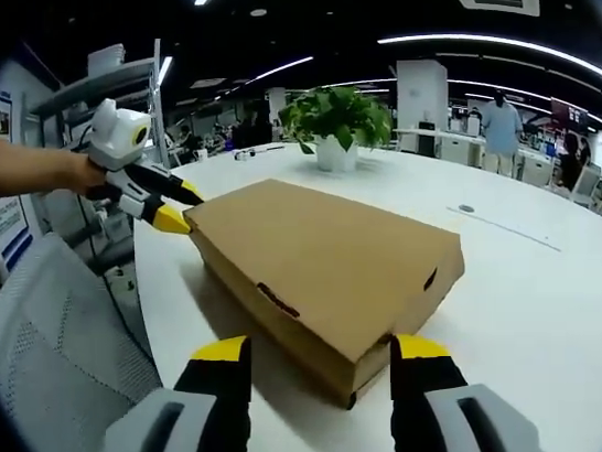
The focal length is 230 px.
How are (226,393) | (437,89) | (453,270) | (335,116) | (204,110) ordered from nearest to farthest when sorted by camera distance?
(226,393) → (453,270) → (335,116) → (437,89) → (204,110)

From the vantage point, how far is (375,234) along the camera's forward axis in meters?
0.18

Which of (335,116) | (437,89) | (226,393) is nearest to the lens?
(226,393)

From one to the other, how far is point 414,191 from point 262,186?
40.8 centimetres

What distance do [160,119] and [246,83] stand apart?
16.941ft

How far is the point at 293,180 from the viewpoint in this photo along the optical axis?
2.322 ft

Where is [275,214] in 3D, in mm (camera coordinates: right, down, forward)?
(-27, -12, 237)

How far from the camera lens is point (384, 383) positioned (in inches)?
5.87

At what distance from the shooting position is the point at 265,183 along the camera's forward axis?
0.33 metres

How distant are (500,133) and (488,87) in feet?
14.30

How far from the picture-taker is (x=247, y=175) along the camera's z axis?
2.721ft

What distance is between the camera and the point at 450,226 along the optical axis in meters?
0.36

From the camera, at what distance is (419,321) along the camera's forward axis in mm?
137

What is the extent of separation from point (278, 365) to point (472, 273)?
0.871 feet

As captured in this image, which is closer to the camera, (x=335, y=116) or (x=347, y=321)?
(x=347, y=321)

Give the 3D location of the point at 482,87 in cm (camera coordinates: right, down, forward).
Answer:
(463.4, -377.9, 388.6)

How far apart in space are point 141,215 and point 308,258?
199 millimetres

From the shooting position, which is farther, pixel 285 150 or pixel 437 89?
pixel 437 89

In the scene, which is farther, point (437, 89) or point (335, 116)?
point (437, 89)

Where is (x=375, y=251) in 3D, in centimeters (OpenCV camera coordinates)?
(5.3, 1.8, 15.8)

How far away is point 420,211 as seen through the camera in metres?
0.43

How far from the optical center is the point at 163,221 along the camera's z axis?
0.23m

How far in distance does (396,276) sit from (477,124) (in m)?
5.60
